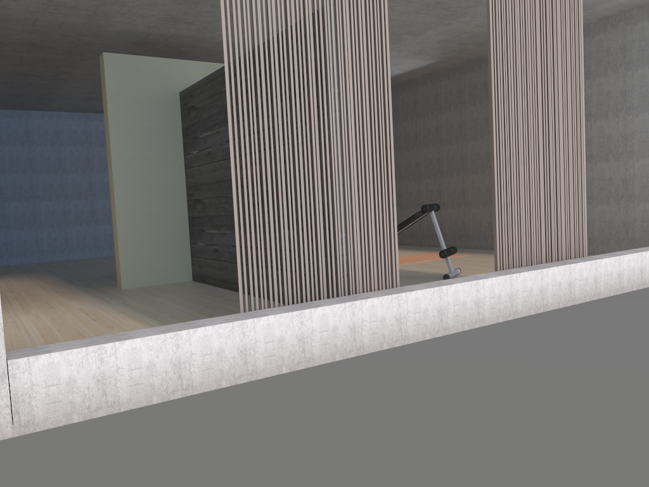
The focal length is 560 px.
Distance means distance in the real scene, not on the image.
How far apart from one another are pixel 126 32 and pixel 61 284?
3068mm

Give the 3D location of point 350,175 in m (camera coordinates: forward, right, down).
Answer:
(3.36, 0.16, -0.41)

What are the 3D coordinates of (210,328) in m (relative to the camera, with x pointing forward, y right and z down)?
(2.68, -0.54, 0.41)

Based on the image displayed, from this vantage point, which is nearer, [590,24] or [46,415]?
[46,415]

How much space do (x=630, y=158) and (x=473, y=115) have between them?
245 centimetres

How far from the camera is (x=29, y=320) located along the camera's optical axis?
4519 millimetres

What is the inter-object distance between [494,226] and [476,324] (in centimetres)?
82

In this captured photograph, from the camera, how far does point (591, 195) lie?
6848 mm

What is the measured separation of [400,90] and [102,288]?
5905 mm

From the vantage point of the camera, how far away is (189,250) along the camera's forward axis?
6467 mm

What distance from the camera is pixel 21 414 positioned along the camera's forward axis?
2254 millimetres

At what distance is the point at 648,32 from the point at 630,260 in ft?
9.97

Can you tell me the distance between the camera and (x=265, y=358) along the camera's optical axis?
2840 mm

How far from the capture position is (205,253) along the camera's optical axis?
608cm

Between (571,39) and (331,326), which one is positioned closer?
(331,326)

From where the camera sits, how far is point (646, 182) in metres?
6.30

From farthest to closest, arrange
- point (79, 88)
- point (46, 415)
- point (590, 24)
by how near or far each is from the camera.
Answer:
point (79, 88) → point (590, 24) → point (46, 415)

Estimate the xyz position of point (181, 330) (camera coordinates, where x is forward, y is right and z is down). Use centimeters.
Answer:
(260, -66, 40)

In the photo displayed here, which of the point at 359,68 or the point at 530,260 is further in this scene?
the point at 530,260

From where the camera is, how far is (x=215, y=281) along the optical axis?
5893 millimetres

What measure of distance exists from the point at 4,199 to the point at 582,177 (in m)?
9.52

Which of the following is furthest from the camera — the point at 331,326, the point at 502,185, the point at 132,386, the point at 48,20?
the point at 48,20

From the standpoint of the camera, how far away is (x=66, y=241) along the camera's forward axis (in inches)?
417
